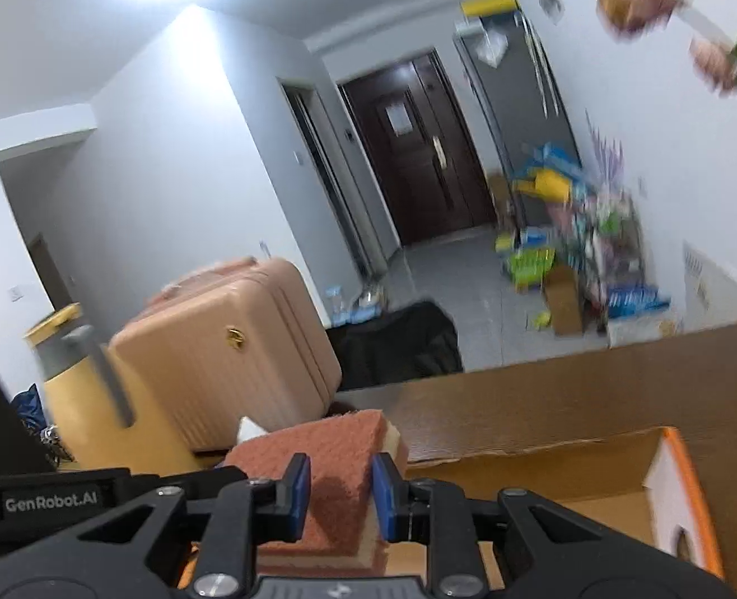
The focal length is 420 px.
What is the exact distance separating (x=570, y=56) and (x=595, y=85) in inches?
12.64

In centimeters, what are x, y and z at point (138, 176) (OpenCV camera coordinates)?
(-176.1, -103.0, 282.0)

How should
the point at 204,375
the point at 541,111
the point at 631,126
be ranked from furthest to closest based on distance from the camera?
the point at 541,111 > the point at 631,126 > the point at 204,375

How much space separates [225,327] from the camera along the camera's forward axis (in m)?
0.471

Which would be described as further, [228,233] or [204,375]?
[228,233]

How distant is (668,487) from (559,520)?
24.9 centimetres

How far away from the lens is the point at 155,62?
95.61 inches

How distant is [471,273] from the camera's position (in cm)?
331.1

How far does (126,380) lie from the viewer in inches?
16.38

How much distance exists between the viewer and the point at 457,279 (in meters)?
3.285

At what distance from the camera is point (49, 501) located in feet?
0.318

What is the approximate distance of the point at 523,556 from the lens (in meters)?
0.062

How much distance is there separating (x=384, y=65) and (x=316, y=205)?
212.8cm

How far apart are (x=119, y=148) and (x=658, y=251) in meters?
3.565

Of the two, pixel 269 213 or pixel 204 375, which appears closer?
pixel 204 375

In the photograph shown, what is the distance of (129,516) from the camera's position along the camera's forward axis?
0.068m

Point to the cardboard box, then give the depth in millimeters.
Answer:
(592,477), 285 millimeters

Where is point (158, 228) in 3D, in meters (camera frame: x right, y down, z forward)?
(-1.618, -0.607, 2.946)
